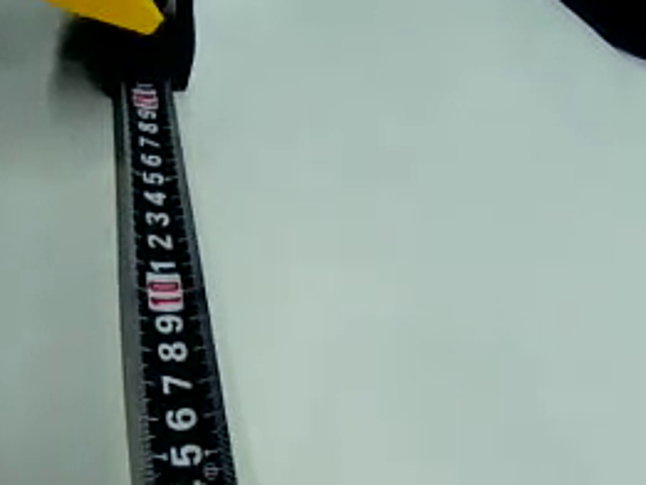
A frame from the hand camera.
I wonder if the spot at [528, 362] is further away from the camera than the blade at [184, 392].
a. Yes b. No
a

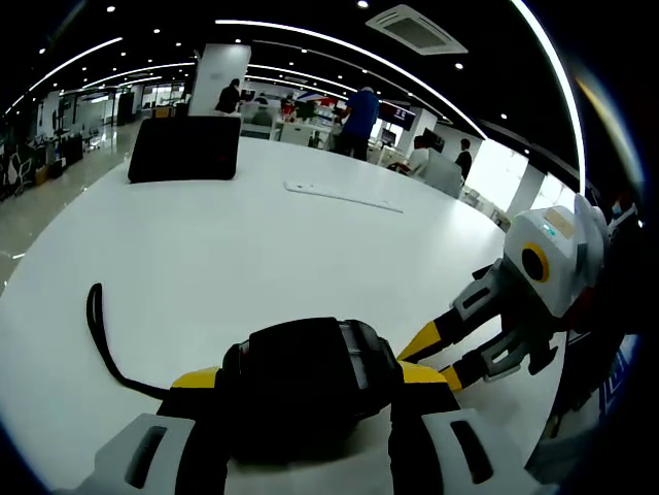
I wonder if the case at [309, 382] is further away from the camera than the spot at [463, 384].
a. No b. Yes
a

